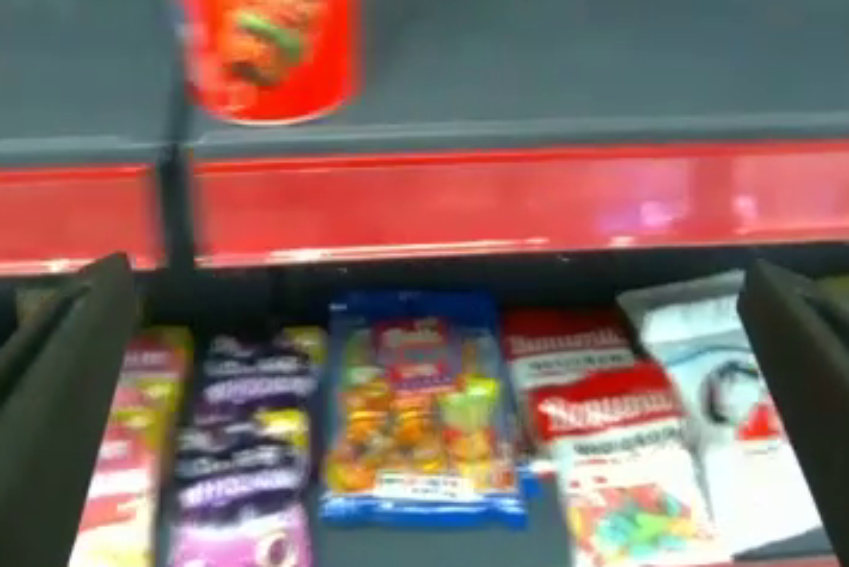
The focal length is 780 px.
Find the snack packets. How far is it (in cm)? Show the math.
Location: (412, 415)
Edges: (327, 407), (514, 409)
Apparent size = √((514 − 327)² + (409 − 407)²) = 187 px
Actual size ≈ 15.6 cm
Distance from the camera = focal length × actual size / apparent size = 780 × 15.6 / 187 = 65.1 cm
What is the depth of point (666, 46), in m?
0.343
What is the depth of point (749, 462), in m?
0.641
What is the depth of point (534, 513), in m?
0.624
